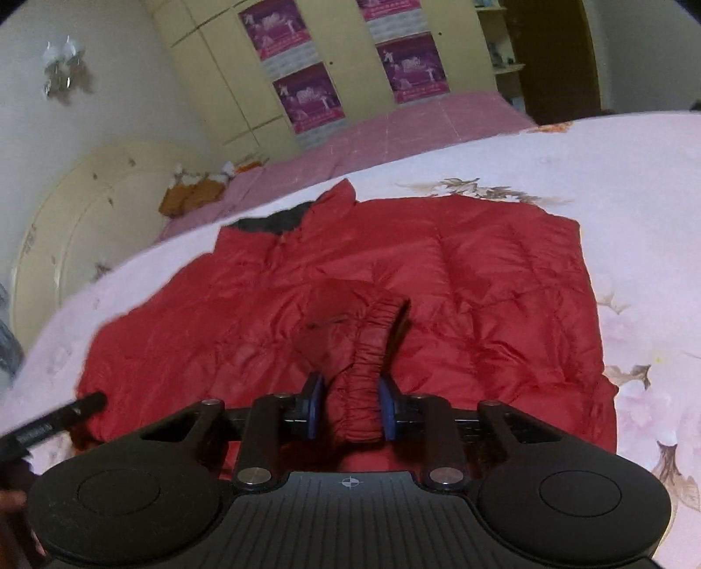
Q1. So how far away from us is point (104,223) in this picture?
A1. About 119 centimetres.

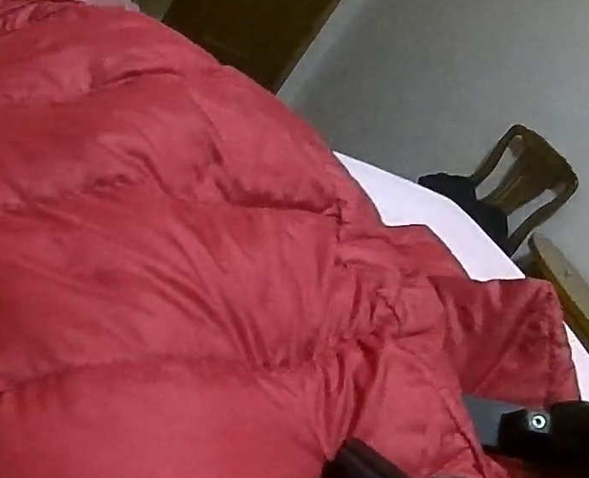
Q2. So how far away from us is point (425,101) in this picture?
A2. About 282 centimetres.

